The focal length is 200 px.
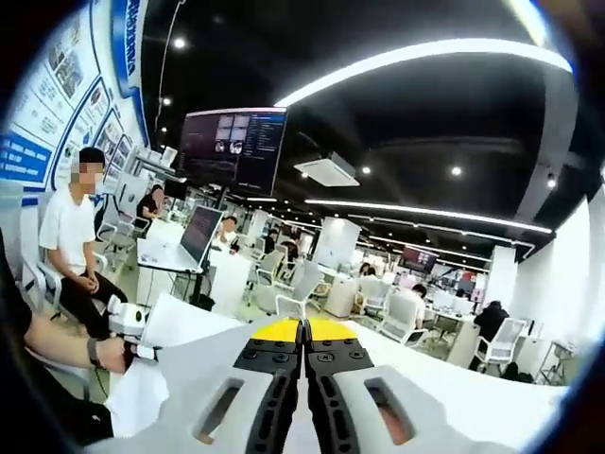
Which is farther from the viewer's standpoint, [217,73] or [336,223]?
[336,223]

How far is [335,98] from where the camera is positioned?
2063mm

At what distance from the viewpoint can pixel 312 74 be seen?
175.0cm

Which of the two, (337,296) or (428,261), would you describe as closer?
(428,261)

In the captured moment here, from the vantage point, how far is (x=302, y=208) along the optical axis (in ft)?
17.22

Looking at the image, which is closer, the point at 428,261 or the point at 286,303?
the point at 286,303

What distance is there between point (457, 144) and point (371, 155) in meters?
1.42

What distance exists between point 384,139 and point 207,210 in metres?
2.58

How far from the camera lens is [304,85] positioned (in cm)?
158.2

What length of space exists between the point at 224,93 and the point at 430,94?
110.08 inches

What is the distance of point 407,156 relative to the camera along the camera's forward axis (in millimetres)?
2571

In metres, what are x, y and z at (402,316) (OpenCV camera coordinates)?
(1.175, 1.024, 1.979)

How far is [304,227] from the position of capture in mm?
5338

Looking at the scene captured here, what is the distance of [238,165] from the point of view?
2.483 ft

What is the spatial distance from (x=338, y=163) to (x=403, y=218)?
2632 millimetres

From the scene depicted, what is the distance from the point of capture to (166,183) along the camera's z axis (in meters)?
3.85

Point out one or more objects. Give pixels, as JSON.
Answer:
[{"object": "sheets", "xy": [141, 392]}]

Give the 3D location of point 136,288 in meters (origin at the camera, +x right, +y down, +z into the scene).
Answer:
(-1.974, 0.706, 1.674)
